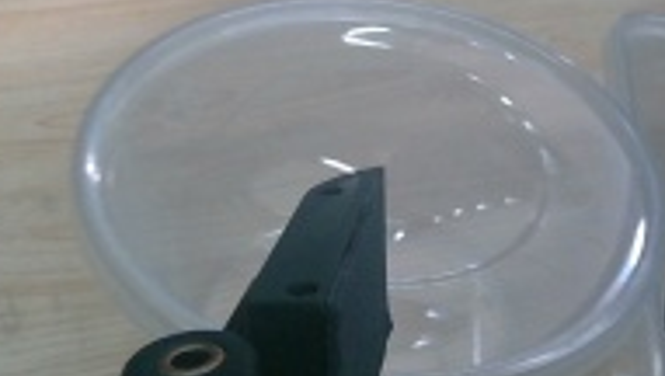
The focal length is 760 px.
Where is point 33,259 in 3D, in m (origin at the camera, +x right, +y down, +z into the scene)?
(-0.077, 0.019, 0.213)

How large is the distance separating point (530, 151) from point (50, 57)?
0.555 ft

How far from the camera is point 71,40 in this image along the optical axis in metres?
0.284

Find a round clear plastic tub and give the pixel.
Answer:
[447, 172]

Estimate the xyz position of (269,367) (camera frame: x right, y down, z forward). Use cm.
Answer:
(-0.6, 1.8, 7.6)

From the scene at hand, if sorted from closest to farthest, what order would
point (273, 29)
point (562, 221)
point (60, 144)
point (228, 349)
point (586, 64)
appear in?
point (228, 349) < point (562, 221) < point (273, 29) < point (60, 144) < point (586, 64)

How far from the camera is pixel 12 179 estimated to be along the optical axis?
0.234 metres

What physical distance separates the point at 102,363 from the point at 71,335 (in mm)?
12

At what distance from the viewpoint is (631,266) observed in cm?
17.5

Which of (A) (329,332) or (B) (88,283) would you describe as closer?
(A) (329,332)

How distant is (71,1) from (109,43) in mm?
30

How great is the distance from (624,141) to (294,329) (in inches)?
5.69

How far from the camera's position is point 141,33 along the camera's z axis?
0.957ft

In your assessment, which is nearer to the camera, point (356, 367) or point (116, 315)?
point (356, 367)

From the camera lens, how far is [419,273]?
0.201 m

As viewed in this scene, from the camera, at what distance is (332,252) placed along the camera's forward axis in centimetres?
8.3

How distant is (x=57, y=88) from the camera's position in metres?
0.264

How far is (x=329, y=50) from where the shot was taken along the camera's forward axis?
21.7 centimetres
